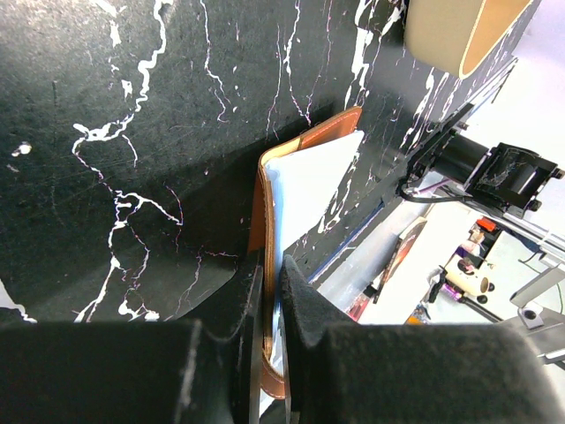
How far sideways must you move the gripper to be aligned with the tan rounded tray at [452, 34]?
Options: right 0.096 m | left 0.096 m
right 0.096 m
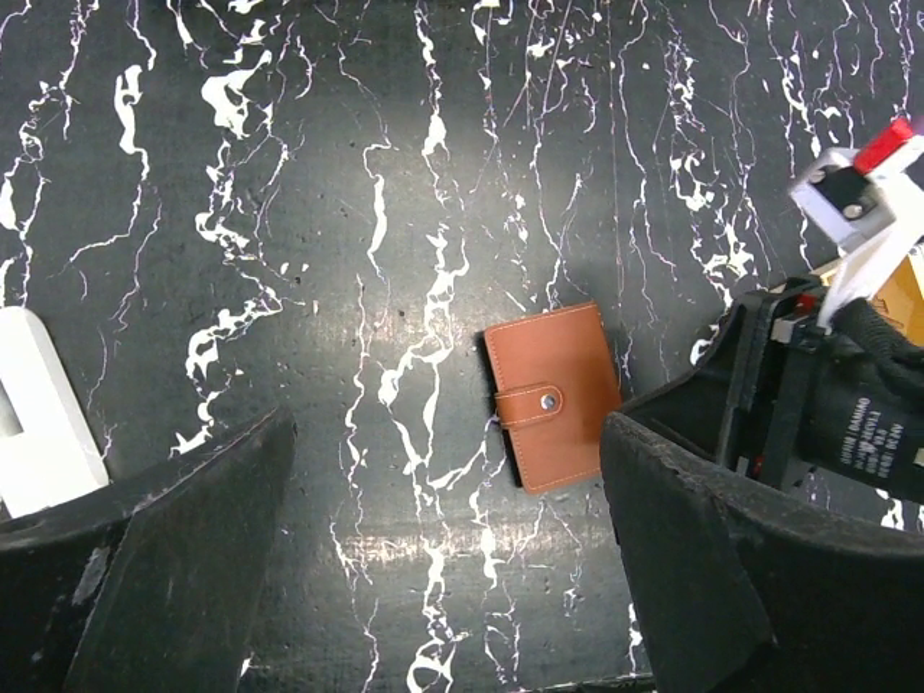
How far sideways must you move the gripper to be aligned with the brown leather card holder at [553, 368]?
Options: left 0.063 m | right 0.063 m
right 0.063 m
